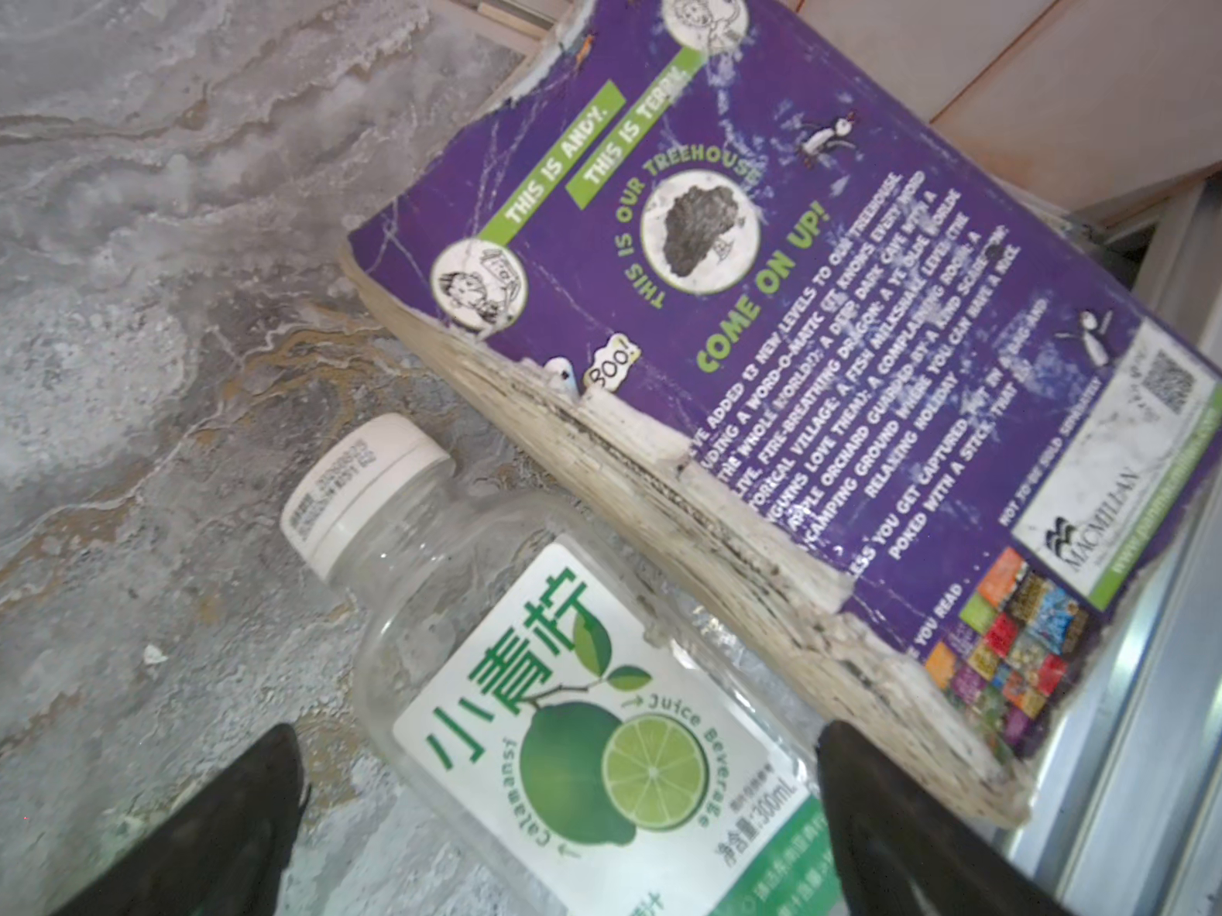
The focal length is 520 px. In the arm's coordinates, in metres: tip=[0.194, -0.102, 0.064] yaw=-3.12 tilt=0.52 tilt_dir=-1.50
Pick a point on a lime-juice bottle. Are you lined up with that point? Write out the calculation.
Lime-juice bottle: pixel (575, 708)
Where the gripper would land: (569, 720)
Offset right in the image ≈ 0.001 m
Offset up in the image ≈ 0.002 m
Image right, in the arm's axes = (cos(yaw), sin(yaw)) = (cos(-3.12), sin(-3.12)) = (-1.000, -0.022)
Image up, in the arm's axes = (-sin(yaw), cos(yaw)) = (0.022, -1.000)
Move = offset right * image right + offset up * image up = 0.001 * (-1.000, -0.022) + 0.002 * (0.022, -1.000) = (-0.001, -0.002) m
Target = tip + move = (0.194, -0.102) + (-0.001, -0.002) = (0.193, -0.104) m
Distance to move = sqrt((-0.001)^2 + (-0.002)^2) = 0.002 m
Lined up (within 0.02 m)? 0.002 < 0.02, so yes
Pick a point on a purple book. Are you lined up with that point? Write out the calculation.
Purple book: pixel (817, 323)
Where the gripper would land: (569, 720)
Offset right in the image ≈ 0.061 m
Offset up in the image ≈ 0.084 m
Image right, in the arm's axes = (cos(yaw), sin(yaw)) = (cos(-3.12), sin(-3.12)) = (-1.000, -0.022)
Image up, in the arm's axes = (-sin(yaw), cos(yaw)) = (0.022, -1.000)
Move = offset right * image right + offset up * image up = 0.061 * (-1.000, -0.022) + 0.084 * (0.022, -1.000) = (-0.059, -0.085) m
Target = tip + move = (0.194, -0.102) + (-0.059, -0.085) = (0.135, -0.187) m
Distance to move = sqrt((-0.059)^2 + (-0.085)^2) = 0.103 m
Lined up (within 0.02 m)? 0.103 >= 0.02, so no
